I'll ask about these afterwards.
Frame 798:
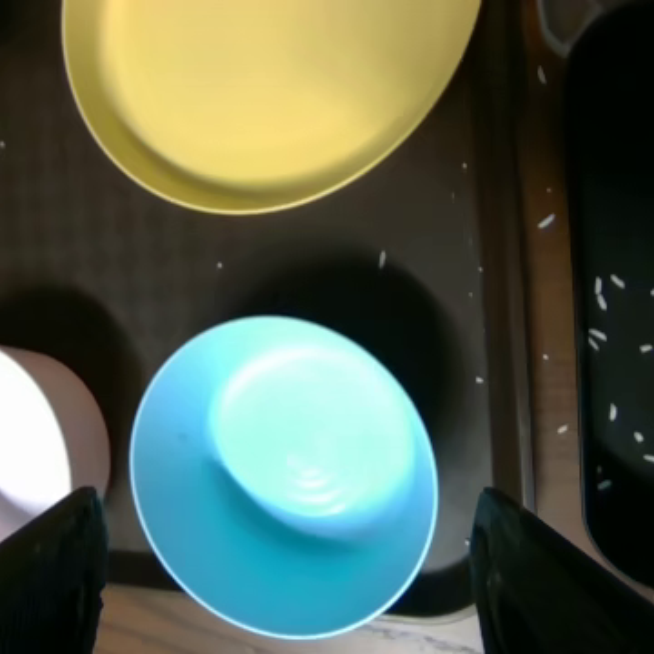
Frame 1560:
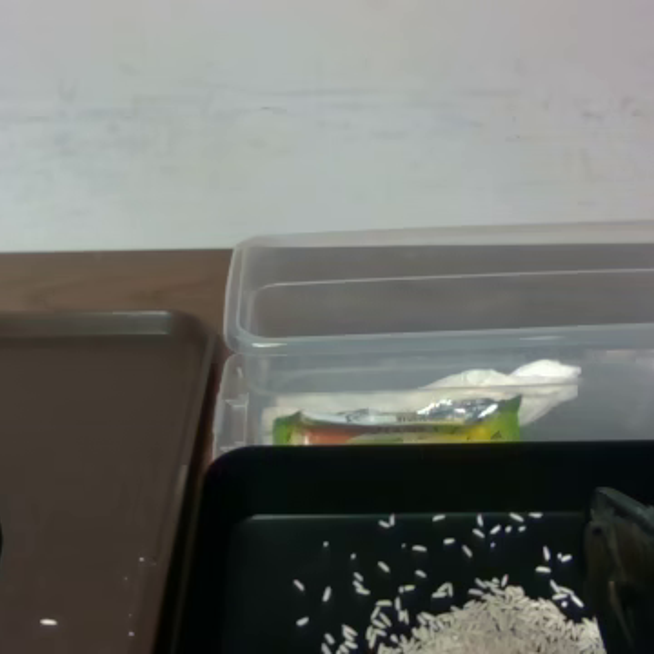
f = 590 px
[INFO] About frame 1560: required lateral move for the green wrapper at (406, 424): Right.
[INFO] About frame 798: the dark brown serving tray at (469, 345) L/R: Right.
